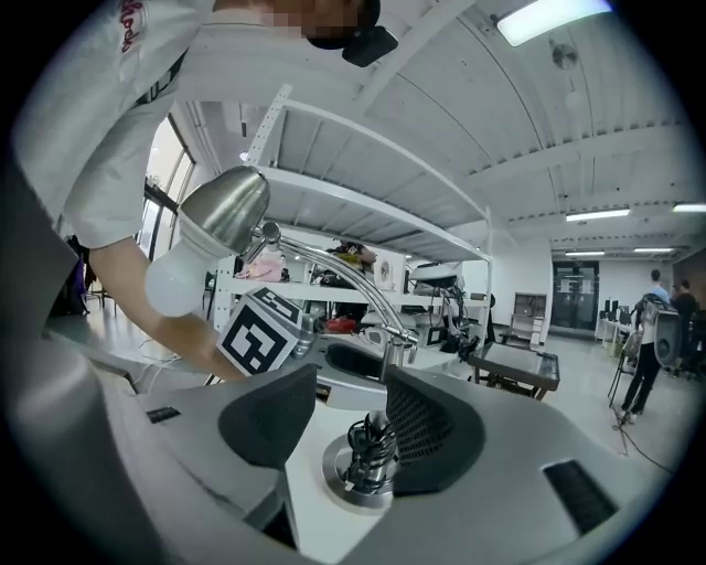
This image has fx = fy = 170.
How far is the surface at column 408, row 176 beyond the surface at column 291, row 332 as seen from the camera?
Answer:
85.7 cm
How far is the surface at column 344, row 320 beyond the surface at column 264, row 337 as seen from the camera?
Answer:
131.6 cm
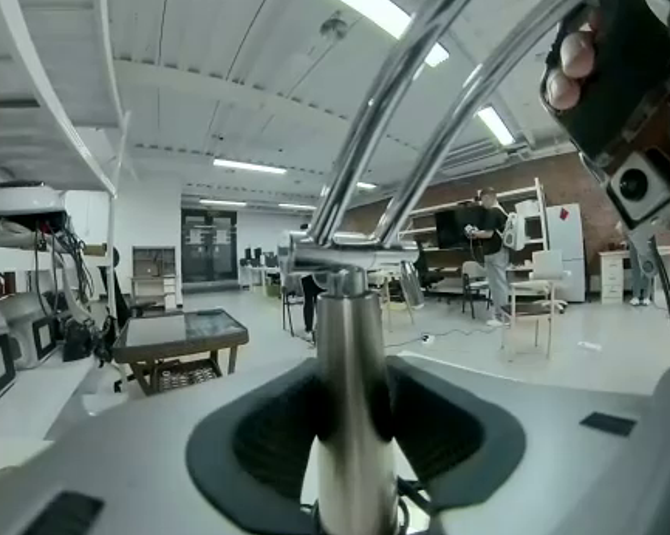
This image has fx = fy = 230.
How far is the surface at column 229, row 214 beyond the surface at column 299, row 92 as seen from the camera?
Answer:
283.5 cm
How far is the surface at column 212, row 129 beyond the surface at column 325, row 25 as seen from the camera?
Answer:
171.8 cm
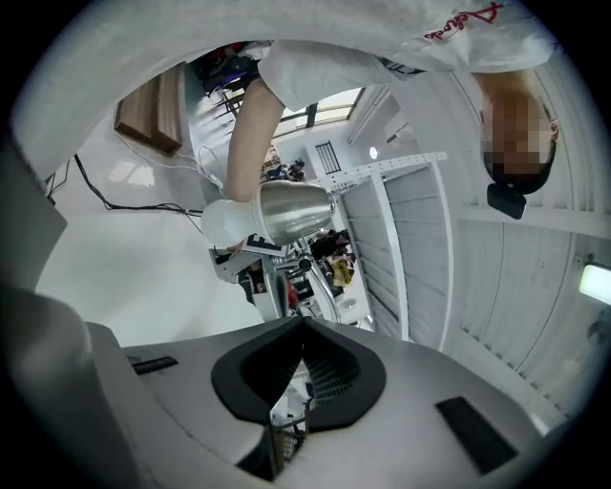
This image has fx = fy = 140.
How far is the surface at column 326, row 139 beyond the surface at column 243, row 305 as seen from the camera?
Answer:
508.6 cm
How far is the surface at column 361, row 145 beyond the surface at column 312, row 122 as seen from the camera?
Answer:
85.9 cm
